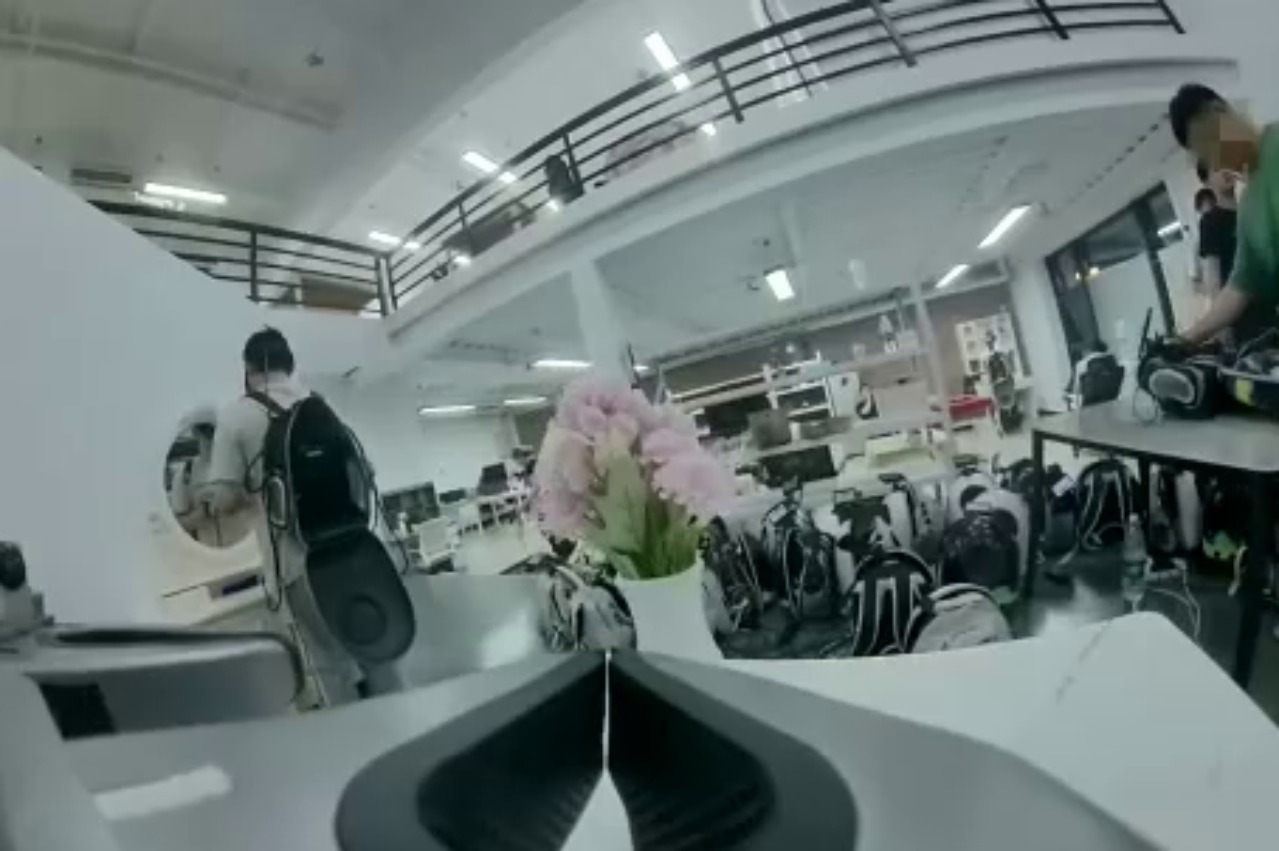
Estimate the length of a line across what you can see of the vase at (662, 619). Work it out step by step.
Actual size: about 4.5 cm
Edges: (638, 625), (704, 611)
Size in pixels = sqrt((704 - 638)^2 + (625 - 611)^2) = 67 px
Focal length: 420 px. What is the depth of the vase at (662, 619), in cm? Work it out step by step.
Distance from the camera = focal length * actual size / size in pixels = 420 * 4.5 / 67 = 28.2 cm
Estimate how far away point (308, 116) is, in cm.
361.6
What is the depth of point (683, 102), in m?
2.756
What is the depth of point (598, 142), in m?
3.106
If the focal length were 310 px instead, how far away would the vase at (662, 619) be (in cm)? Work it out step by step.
Distance from the camera = focal length * actual size / size in pixels = 310 * 4.5 / 67 = 20.8 cm
